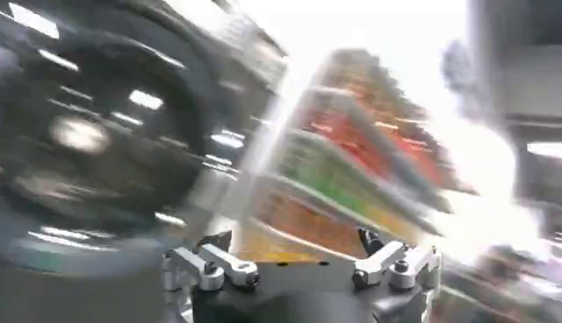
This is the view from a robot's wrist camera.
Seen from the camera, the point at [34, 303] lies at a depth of 0.601 metres.
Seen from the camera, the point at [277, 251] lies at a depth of 1.671 metres.
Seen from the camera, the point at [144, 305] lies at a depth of 0.752 metres.
